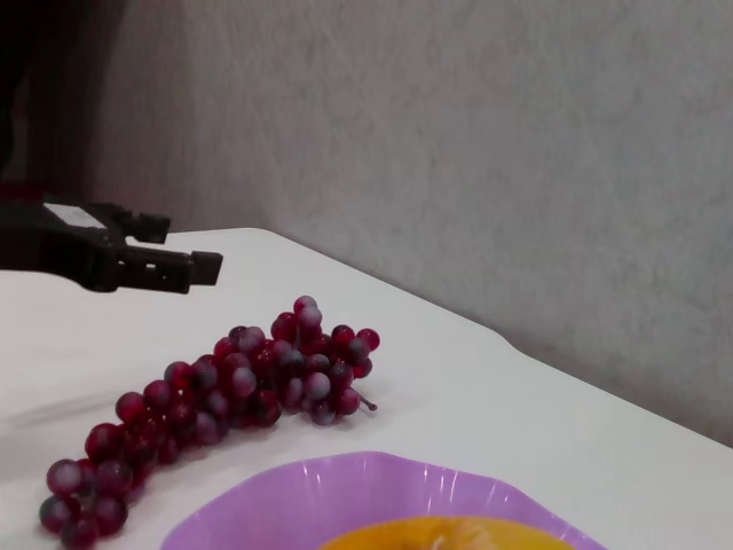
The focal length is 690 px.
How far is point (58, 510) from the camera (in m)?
0.372
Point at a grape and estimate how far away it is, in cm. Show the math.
Position in the image: (57, 510)
Edge pixels: (48, 499), (67, 522)
Size in the image = √((67 - 48)² + (522 - 499)²) = 30 px
True size ≈ 1.7 cm
Depth = focal length · true size / size in the image = 690 · 1.7 / 30 = 39.1 cm
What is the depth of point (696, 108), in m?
0.596
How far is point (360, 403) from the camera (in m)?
0.552
